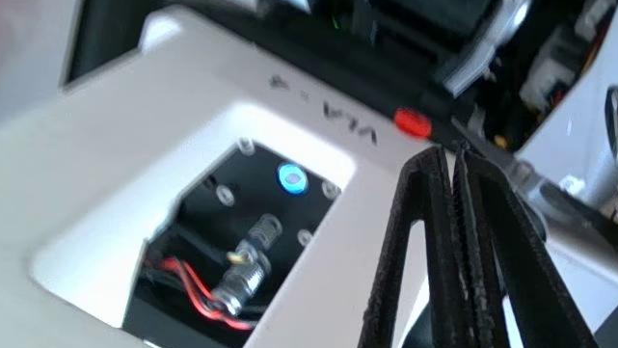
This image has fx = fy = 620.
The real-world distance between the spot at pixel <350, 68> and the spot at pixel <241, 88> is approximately 0.090 m.
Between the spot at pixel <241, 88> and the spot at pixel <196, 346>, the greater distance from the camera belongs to the spot at pixel <196, 346>.
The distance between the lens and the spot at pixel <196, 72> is 0.295 m.
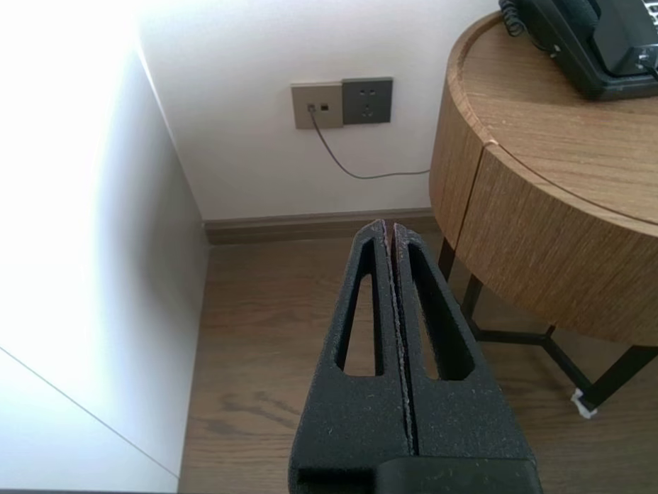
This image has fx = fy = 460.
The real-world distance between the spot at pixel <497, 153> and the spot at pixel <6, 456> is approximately 0.482 m.
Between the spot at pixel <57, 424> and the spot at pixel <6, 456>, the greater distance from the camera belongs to the spot at pixel <57, 424>.
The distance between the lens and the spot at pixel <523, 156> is 0.391 m.
